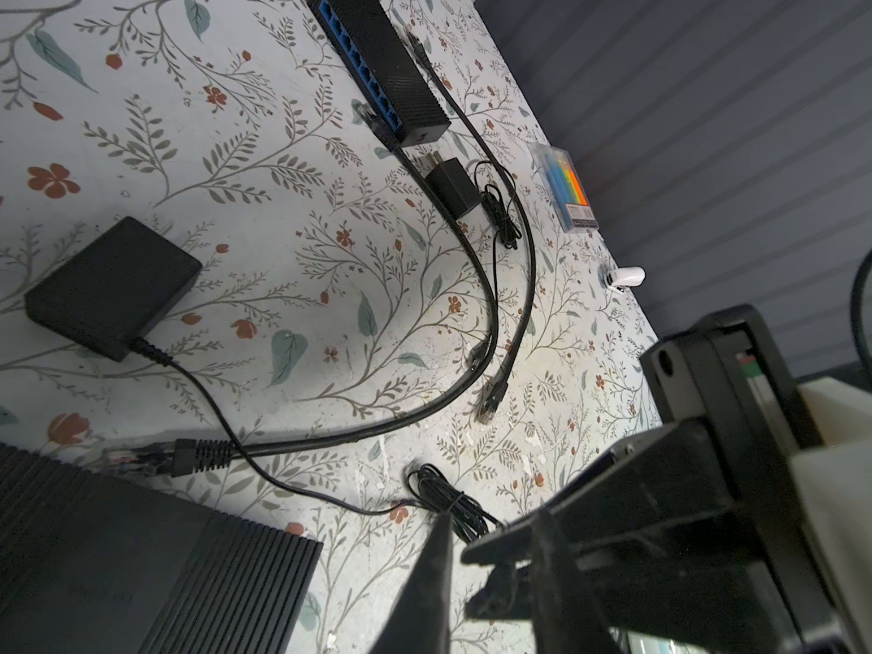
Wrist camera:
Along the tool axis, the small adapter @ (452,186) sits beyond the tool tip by 0.317m.
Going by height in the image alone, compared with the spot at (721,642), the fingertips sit higher.
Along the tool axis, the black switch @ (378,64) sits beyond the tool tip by 0.348m.
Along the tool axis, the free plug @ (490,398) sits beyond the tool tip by 0.197m.
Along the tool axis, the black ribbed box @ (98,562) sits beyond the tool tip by 0.022m.
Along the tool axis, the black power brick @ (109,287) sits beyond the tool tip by 0.089m.
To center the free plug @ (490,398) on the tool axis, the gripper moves 0.001m right and 0.116m down.
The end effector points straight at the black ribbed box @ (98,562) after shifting 0.137m left and 0.044m down.
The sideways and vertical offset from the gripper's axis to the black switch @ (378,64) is 0.100m left and 0.123m up.
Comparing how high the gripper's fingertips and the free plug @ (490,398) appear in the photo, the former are lower.
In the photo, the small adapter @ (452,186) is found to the left of the gripper.
